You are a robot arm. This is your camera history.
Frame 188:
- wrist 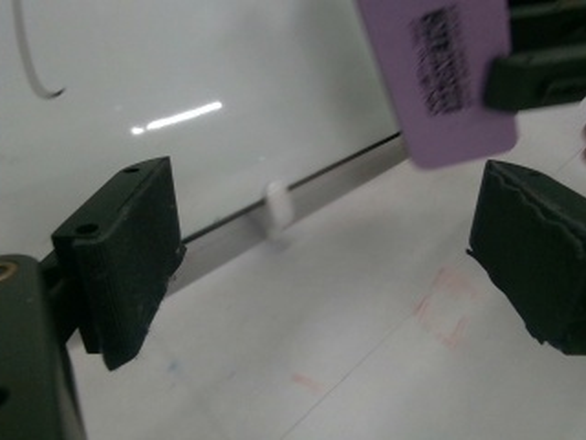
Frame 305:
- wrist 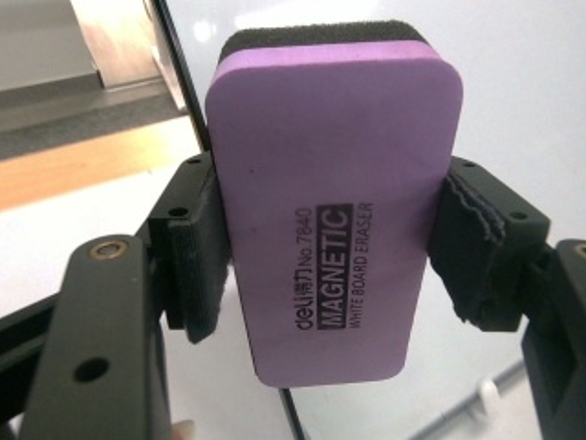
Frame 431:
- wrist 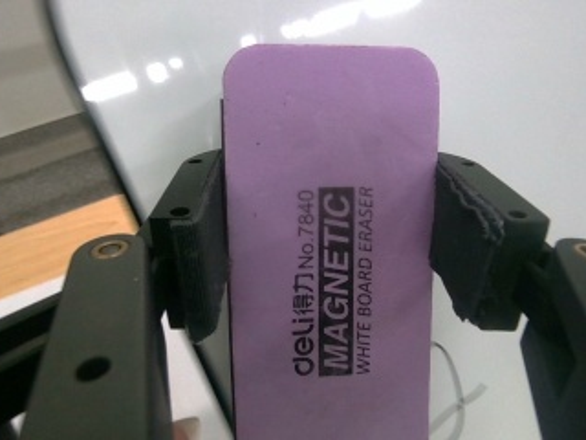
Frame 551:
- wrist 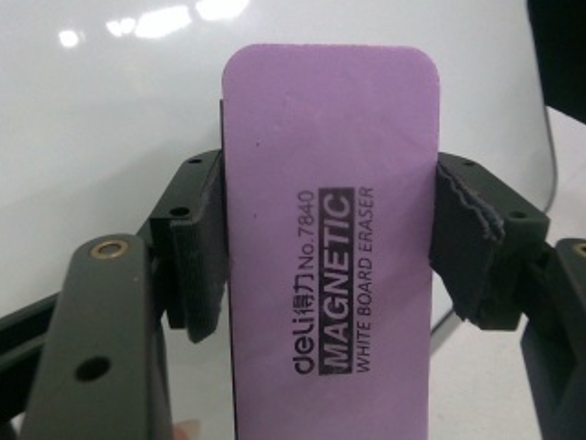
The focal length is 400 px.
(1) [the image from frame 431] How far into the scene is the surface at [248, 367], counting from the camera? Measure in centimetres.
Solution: About 10.2 centimeters.
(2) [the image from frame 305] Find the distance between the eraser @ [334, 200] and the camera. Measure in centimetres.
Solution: Somewhere near 9.3 centimeters.
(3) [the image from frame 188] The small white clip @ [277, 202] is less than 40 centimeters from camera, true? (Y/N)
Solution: Y
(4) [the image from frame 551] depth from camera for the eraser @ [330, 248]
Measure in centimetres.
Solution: About 9.7 centimeters.
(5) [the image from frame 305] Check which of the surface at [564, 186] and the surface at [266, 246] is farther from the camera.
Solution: The surface at [564, 186], it's more distant.
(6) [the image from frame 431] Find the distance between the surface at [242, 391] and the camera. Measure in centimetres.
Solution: 10.2 centimeters, roughly.
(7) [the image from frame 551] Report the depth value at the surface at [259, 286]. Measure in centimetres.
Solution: Somewhere near 9.8 centimeters.
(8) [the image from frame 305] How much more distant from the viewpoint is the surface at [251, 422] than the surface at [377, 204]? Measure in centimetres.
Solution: 15.1 centimeters farther.
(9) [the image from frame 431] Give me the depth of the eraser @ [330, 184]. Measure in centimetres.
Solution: About 9.6 centimeters from the camera.
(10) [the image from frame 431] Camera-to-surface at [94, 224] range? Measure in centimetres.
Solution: Approximately 39.2 centimeters.
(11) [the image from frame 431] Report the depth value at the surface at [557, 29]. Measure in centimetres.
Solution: That's 13.6 centimeters.
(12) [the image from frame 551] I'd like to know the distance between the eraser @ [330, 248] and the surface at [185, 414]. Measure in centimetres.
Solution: I get 8.8 centimeters.
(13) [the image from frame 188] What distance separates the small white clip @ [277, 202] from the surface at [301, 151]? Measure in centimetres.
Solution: Somewhere around 3.2 centimeters.
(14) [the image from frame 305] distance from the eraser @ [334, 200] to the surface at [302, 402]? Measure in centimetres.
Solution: Around 13.1 centimeters.
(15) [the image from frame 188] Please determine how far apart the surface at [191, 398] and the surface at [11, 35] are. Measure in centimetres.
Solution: That's roughly 14.1 centimeters.
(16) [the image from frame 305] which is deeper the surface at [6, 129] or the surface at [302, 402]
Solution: The surface at [6, 129] is farther.
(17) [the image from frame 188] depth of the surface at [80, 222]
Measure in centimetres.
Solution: Roughly 7.4 centimeters.
